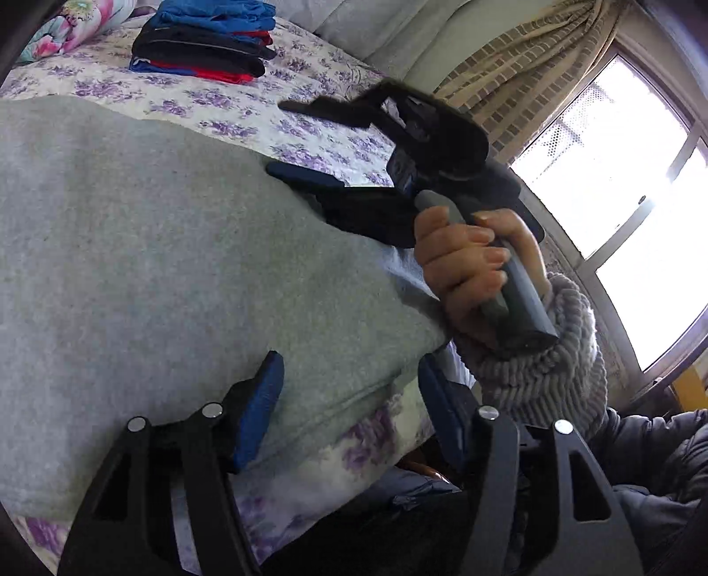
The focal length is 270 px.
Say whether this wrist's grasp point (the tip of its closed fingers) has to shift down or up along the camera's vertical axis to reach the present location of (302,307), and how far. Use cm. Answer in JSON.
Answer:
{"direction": "up", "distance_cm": 2.6}

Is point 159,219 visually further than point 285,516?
Yes

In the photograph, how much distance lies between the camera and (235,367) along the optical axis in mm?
105

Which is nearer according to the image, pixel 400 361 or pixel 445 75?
pixel 400 361

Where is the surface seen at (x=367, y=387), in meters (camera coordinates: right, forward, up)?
(0.008, 0.131, -0.048)

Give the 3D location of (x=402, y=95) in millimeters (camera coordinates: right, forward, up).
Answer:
(33, 138, 124)

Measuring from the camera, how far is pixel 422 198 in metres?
0.18

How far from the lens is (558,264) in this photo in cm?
73.0

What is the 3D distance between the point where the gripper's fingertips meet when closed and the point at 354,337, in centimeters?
1.9

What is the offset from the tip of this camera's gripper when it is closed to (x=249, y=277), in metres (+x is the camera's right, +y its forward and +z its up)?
(-0.052, 0.005, 0.042)

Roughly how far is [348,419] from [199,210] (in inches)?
5.48

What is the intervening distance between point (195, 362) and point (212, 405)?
1.08 inches

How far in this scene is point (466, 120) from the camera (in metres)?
0.14

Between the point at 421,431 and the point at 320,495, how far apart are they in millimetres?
95

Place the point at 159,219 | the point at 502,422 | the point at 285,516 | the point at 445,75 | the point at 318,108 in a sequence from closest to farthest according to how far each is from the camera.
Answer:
1. the point at 502,422
2. the point at 285,516
3. the point at 159,219
4. the point at 318,108
5. the point at 445,75

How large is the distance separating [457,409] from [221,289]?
0.11 metres

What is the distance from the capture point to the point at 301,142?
311 mm

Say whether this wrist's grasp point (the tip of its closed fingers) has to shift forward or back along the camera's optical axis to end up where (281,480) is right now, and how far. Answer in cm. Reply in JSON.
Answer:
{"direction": "back", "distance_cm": 3.7}

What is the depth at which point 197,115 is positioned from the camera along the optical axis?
21.9 cm

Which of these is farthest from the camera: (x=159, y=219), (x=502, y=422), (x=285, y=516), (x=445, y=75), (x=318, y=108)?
(x=445, y=75)

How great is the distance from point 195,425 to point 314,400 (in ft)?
0.19

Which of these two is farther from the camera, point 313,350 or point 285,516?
point 313,350

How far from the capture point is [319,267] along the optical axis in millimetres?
165

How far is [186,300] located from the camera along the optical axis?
0.347 ft

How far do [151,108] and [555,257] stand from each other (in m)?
1.08

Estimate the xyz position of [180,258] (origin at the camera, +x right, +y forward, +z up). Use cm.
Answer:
(-8.3, 11.3, 1.6)

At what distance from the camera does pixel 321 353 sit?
13.3cm
